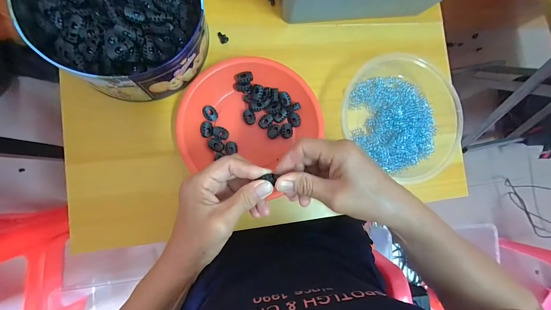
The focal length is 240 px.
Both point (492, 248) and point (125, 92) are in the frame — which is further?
point (492, 248)

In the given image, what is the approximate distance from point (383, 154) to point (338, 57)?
0.566 ft

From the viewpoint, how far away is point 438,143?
0.37m

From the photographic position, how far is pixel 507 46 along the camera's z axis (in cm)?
104.0

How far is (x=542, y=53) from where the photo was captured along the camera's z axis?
1005mm

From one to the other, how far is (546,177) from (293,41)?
1.25 m

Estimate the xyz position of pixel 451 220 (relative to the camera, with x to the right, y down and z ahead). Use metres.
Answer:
(0.891, 0.332, 1.195)

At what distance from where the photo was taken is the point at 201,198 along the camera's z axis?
0.22 m

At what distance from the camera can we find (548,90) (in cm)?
83.7

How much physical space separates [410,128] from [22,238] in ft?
2.91

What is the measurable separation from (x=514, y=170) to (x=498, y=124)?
0.746 ft

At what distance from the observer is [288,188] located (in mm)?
236

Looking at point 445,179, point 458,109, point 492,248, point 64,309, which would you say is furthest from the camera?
point 64,309

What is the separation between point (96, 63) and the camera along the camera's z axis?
0.27 m

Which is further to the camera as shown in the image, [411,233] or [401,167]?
[401,167]

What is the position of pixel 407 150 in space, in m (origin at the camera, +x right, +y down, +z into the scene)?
(0.202, -0.007, 0.362)

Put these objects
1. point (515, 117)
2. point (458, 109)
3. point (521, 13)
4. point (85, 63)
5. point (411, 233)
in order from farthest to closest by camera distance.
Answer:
point (515, 117)
point (521, 13)
point (458, 109)
point (85, 63)
point (411, 233)

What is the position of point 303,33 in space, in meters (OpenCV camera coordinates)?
(0.045, -0.196, 0.379)

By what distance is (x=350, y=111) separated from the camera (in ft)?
1.21

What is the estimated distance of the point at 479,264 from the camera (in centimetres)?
25.1

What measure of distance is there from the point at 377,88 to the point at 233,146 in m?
0.24

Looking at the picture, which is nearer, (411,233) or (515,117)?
(411,233)

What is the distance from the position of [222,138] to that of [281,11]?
0.22 m
